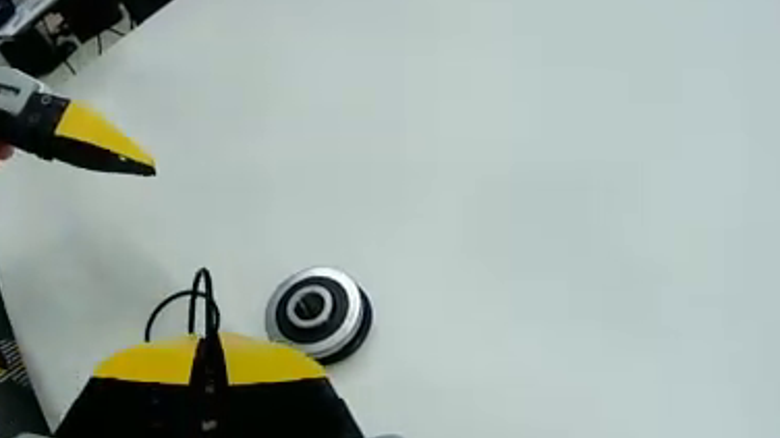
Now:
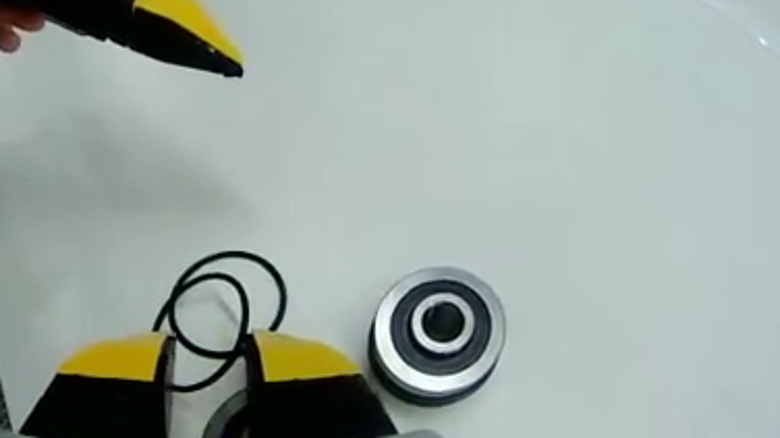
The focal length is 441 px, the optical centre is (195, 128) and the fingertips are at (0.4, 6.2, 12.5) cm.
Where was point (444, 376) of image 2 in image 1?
[313, 344]
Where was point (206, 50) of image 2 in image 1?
[119, 160]
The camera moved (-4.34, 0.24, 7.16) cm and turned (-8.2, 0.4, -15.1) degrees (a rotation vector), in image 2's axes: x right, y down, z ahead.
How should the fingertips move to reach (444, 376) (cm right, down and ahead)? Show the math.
Match in image 1: (313, 344)
Lens distortion: too large to triangulate
Depth by eye ≈ 9.2 cm
Right of the camera ≈ 6.8 cm
Down from the camera ≈ 6.7 cm
Offset = (right, down, depth) - fingertips = (6.8, 6.7, 9.2) - (0.4, 6.2, 12.5) = (6.4, 0.5, -3.3) cm
Would closing now pinch that exact spot? no
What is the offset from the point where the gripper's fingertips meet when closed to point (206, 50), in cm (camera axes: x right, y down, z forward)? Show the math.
Match in image 1: (119, 160)
Lens distortion: small
With the camera's turn undone = (119, 160) rotated by (8.2, -0.4, 15.1) degrees = (118, 76)
Parallax in x = 118 - 206 = -88 px
Pixels from centre = 118 - 195 = -77 px
Depth = (focal length × move right - pixels from centre × move ahead) / parallax = (441 × (-4.34) - (-77) × 7.16) / (-88) = (-1913.94 - (-551.32)) / (-88) = -1362.62 / (-88) = 15.5 cm
Right of the camera = (x - centre x) × depth / focal length = (206 - 195) × 15.5 / 441 = 0.4 cm
Down from the camera = (y - centre y) × depth / focal length = (50 - 128) × 15.5 / 441 = -2.7 cm
Offset = (right, down, depth) - fingertips = (0.4, -2.7, 15.5) - (0.4, 6.2, 12.5) = (0.0, -8.9, 3.0) cm
Would closing now pinch that exact spot? no
